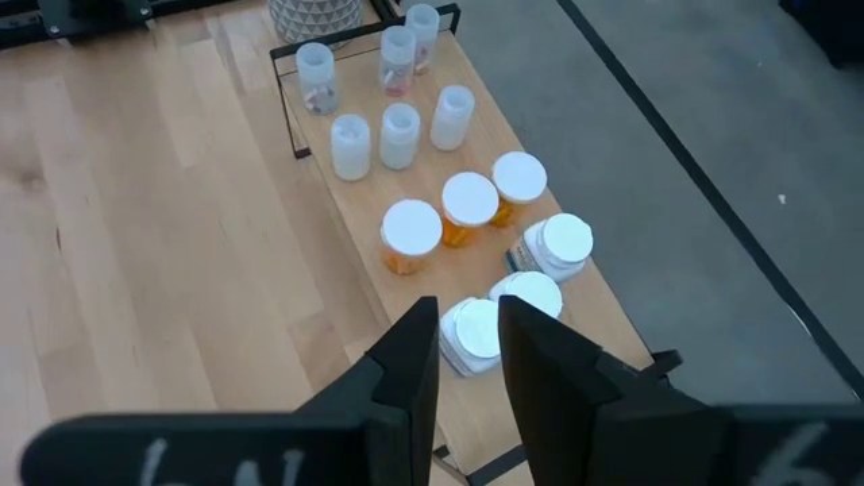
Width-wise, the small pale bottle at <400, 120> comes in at 3 cm.
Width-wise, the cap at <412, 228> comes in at 5 cm.
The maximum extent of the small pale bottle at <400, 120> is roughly 6 cm.
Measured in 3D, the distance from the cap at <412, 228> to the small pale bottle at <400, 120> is 11 cm.
